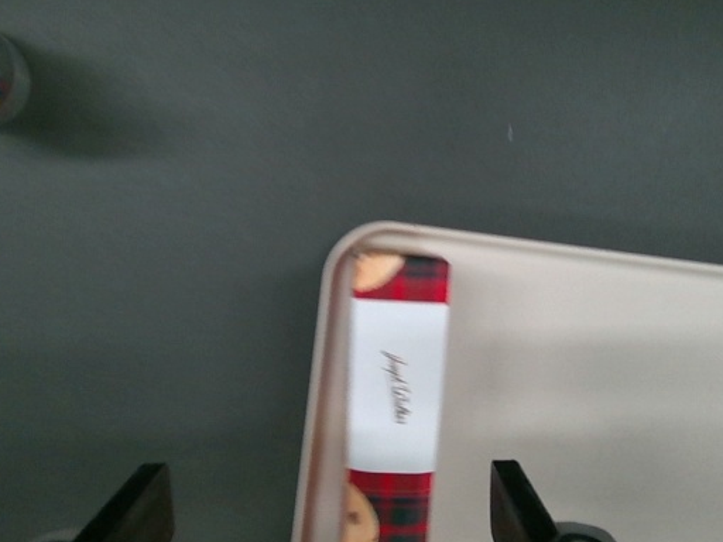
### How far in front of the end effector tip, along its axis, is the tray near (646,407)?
11.7 centimeters.

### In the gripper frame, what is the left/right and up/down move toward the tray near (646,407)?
Right: 15.9 centimeters, down: 3.0 centimeters.

